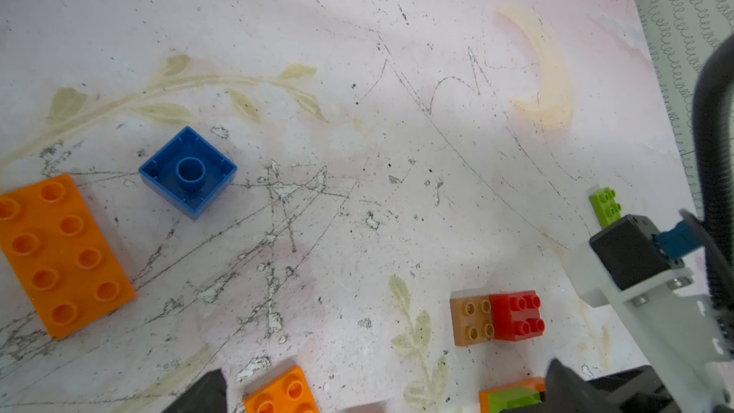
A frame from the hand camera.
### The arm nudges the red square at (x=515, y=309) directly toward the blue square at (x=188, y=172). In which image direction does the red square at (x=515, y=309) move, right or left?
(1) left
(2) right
1

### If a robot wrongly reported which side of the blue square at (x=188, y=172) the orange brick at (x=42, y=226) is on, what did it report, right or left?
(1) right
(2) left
1

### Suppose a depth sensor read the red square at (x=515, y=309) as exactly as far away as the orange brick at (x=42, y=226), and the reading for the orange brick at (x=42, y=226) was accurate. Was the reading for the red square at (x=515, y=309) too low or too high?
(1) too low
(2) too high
1

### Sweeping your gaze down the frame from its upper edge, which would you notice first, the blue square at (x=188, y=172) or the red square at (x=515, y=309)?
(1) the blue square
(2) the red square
1

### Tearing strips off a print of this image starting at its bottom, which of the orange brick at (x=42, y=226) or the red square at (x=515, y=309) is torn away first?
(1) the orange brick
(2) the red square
2

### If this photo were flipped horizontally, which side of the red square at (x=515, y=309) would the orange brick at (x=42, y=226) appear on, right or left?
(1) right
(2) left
1

